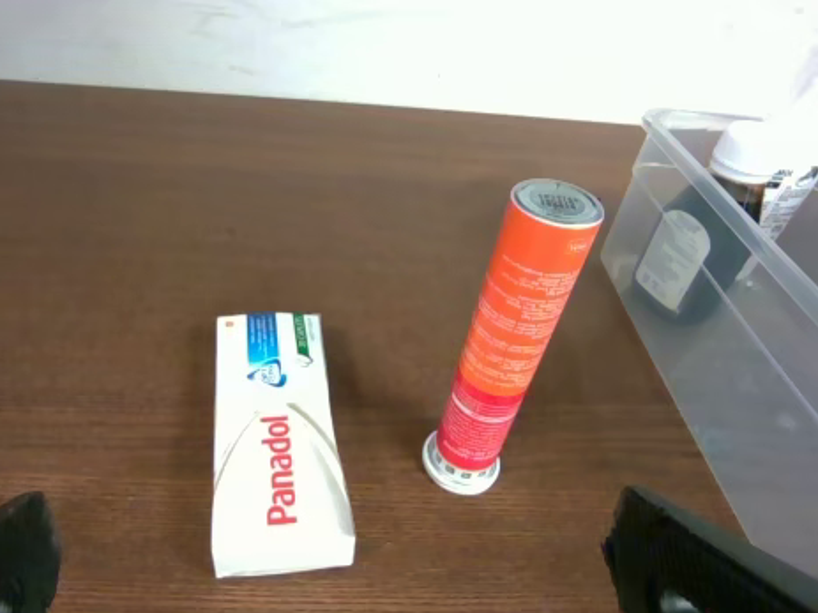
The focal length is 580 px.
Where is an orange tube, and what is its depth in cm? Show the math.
Position in the image: (515, 327)
Opposite edges: (473, 322), (545, 352)
Size in the image = sqrt((545 - 473)^2 + (352 - 322)^2) = 78 px
True size: about 2.6 cm
Depth = focal length * true size / size in the image = 580 * 2.6 / 78 = 19.3 cm
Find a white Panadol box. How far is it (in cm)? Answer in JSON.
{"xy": [280, 440], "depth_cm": 22.8}
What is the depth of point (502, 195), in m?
0.454
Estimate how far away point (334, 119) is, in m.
0.534
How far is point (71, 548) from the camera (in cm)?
21.9
